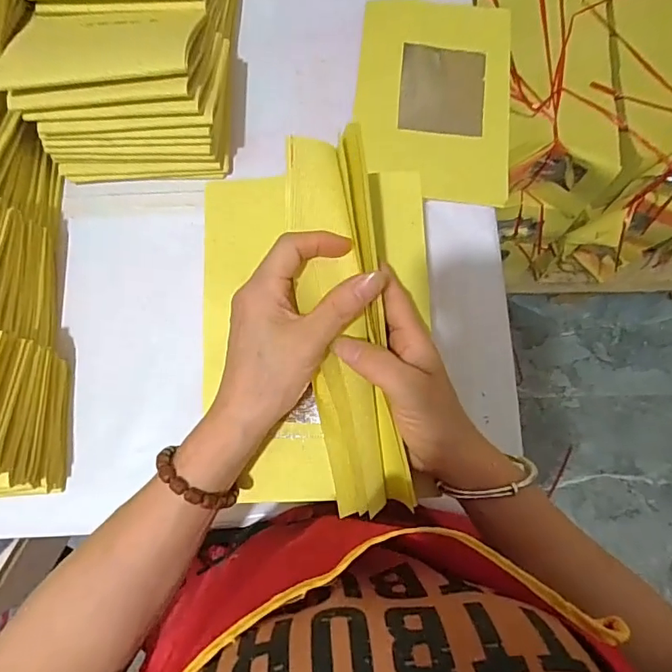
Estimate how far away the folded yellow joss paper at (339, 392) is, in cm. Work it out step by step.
Endpoints: (317, 140), (374, 514)
True span ~ 22.9 cm
Span in the image = sqrt((374 - 317)**2 + (514 - 140)**2) = 378 px
Focal length ~ 510 px
Distance from the camera = focal length * true span / span in the image = 510 * 22.9 / 378 = 30.9 cm
